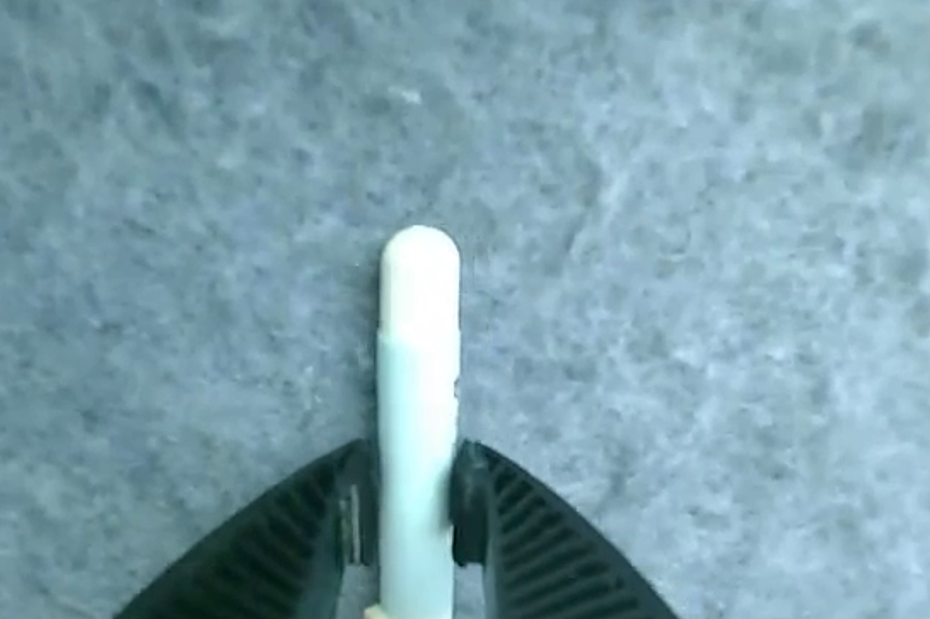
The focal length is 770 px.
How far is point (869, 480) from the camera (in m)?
0.123
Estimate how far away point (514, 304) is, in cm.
11.5
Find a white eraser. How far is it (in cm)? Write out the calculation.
Position in the image: (422, 265)
Endpoints: (420, 225), (420, 336)
Apparent size = 336 - 225 = 111 px
True size: about 1.6 cm
Depth = focal length * true size / apparent size = 770 * 1.6 / 111 = 11.1 cm
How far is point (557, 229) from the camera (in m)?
0.111
